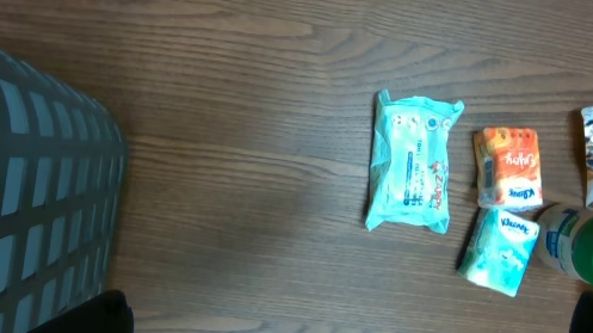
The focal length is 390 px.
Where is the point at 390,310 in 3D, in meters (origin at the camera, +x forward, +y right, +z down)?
(0.376, 0.094, 0.144)

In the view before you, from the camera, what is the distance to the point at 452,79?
369mm

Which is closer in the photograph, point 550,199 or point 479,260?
point 479,260

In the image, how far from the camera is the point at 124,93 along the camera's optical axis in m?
0.36

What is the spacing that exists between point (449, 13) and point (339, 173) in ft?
0.62

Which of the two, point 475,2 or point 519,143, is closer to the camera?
point 519,143

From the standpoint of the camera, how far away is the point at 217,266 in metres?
0.37

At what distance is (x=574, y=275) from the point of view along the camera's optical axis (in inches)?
12.63

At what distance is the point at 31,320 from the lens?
214 mm

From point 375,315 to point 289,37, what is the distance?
281 mm

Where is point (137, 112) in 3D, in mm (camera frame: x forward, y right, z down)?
(365, -143, -48)

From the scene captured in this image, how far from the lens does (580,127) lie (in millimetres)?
373

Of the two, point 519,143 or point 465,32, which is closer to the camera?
point 519,143

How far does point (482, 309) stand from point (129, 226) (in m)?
0.36

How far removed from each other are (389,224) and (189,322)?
214 millimetres

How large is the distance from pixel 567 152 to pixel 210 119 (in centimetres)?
35.7

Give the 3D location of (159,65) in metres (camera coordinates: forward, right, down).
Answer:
(0.364, -0.123, -0.091)

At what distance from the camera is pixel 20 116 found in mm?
176

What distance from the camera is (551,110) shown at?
372mm

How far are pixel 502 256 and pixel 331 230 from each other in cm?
16.3

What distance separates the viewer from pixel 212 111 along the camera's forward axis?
1.200 feet
